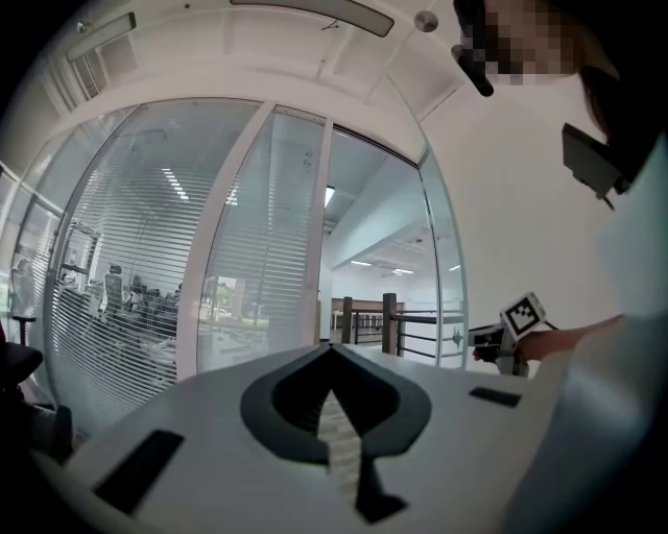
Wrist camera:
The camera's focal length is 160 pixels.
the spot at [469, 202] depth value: 67 centimetres
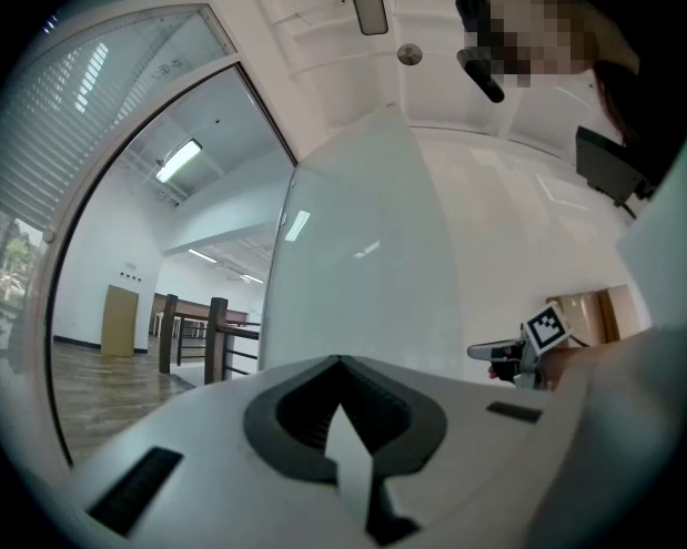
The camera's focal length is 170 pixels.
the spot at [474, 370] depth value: 73 centimetres
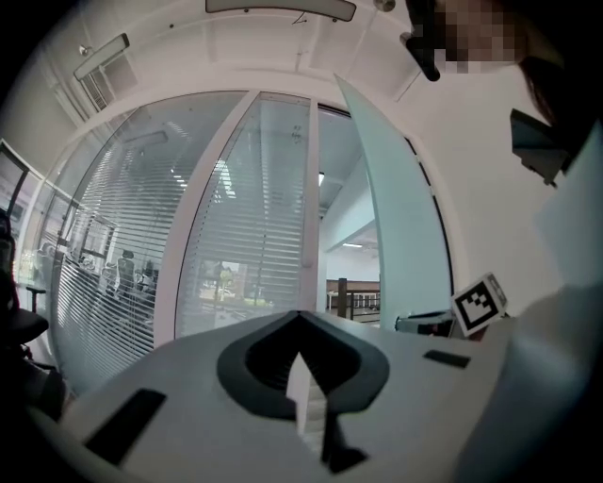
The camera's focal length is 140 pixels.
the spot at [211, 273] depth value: 40 centimetres
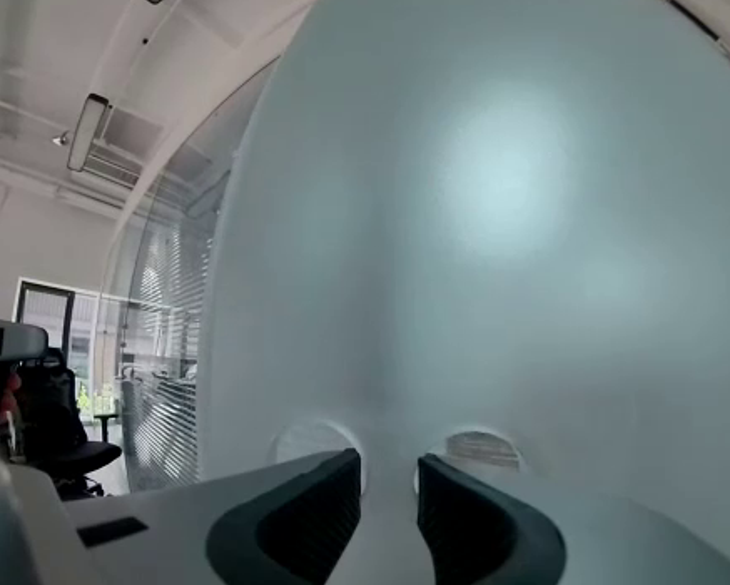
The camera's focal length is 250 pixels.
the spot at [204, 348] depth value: 59 centimetres
